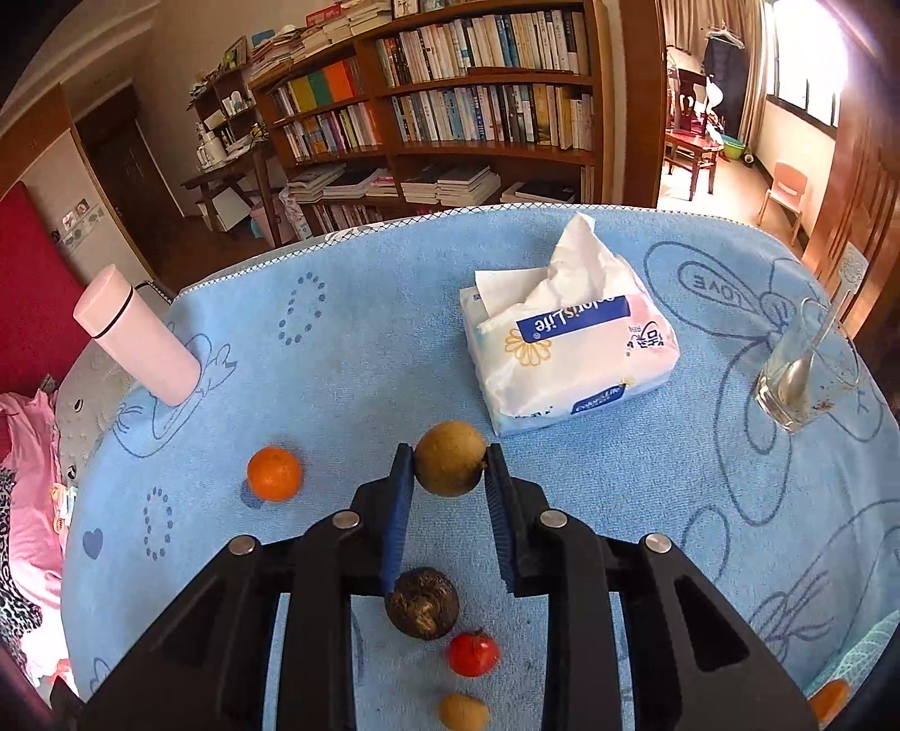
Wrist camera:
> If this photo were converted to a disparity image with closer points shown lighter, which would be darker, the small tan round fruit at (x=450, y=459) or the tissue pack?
the tissue pack
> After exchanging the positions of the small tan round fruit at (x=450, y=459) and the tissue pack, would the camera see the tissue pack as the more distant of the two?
no
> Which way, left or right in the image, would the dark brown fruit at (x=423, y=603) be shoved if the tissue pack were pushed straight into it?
left
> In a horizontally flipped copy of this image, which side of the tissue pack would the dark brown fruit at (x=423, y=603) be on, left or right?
right
